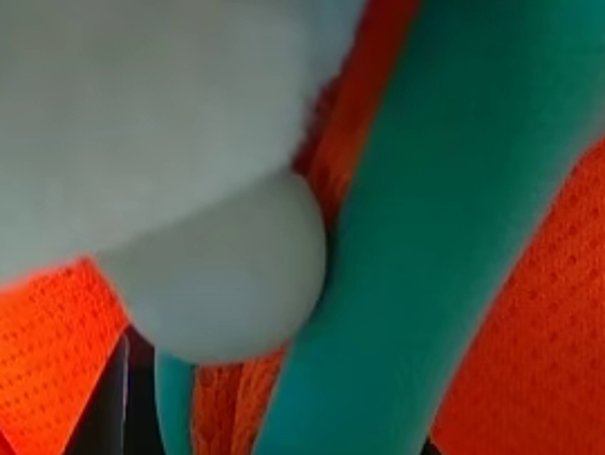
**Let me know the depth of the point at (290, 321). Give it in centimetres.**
7.0cm.

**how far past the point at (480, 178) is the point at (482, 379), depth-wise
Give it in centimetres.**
7.2cm.

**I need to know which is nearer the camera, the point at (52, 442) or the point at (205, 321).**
The point at (205, 321).

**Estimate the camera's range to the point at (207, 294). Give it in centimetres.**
6.6cm.

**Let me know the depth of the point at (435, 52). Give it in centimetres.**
6.4cm.

